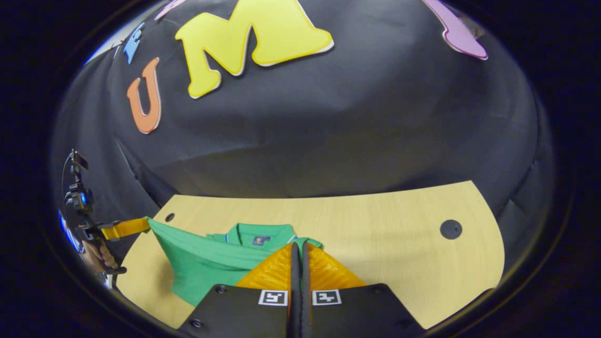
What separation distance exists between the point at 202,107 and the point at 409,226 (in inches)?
21.44

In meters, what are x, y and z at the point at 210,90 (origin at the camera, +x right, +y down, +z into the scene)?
(-0.205, -0.203, 0.304)

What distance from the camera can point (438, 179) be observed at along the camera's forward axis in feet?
1.026

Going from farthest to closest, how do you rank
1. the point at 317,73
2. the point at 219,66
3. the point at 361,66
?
the point at 219,66 → the point at 317,73 → the point at 361,66

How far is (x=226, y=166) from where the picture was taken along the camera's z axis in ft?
1.378

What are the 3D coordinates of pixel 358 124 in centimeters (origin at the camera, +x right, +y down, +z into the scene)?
(10.4, -9.1, 28.0)

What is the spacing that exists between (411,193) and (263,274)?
381 mm

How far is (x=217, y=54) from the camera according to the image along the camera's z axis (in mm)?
248

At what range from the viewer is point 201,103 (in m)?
0.326

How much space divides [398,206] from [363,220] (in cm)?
8.9

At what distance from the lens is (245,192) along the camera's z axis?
472 millimetres

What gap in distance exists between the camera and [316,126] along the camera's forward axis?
0.989 feet

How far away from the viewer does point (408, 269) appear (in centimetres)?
18.4

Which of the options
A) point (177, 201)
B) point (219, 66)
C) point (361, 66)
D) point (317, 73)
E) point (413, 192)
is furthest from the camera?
point (177, 201)

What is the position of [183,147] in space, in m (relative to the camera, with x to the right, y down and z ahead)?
(-0.354, -0.076, 0.416)

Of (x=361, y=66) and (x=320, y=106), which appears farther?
(x=320, y=106)

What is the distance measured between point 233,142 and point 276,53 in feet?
0.787

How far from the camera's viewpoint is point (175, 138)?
0.403 metres

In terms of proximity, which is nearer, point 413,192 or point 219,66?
point 219,66

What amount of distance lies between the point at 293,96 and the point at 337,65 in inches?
3.99

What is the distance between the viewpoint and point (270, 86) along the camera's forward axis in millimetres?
274

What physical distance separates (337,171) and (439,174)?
26.1cm

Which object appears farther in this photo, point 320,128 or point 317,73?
point 320,128
